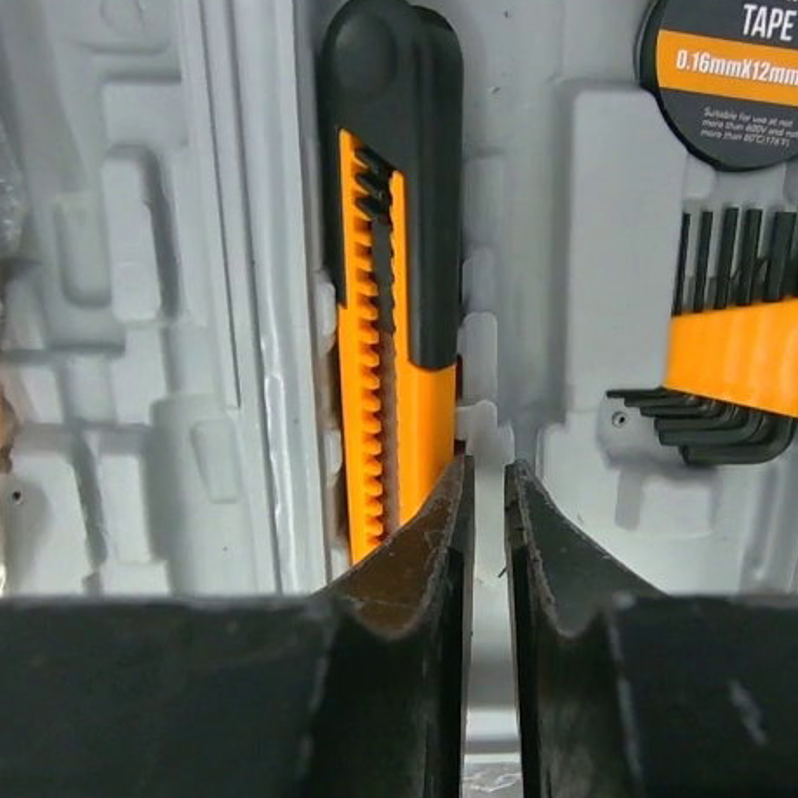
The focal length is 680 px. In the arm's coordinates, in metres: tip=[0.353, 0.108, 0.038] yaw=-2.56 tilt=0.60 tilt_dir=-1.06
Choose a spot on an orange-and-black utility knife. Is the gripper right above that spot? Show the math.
Orange-and-black utility knife: pixel (390, 54)
Where the gripper would land: (486, 461)
Gap right in the picture ≈ -0.017 m
Gap up in the picture ≈ 0.084 m
Picture right, in the arm's axes = (cos(yaw), sin(yaw)) = (cos(-2.56), sin(-2.56)) = (-0.836, -0.549)
Picture up, in the arm's axes = (-sin(yaw), cos(yaw)) = (0.549, -0.836)
Move = gap right × picture right + gap up × picture up = -0.017 × (-0.836, -0.549) + 0.084 × (0.549, -0.836) = (0.060, -0.061) m
Target = tip + move = (0.353, 0.108) + (0.060, -0.061) = (0.413, 0.047) m
Distance to move = √(0.060² + (-0.061)²) = 0.086 m
Lined up (within 0.02 m)? 0.086 ≥ 0.02, so no
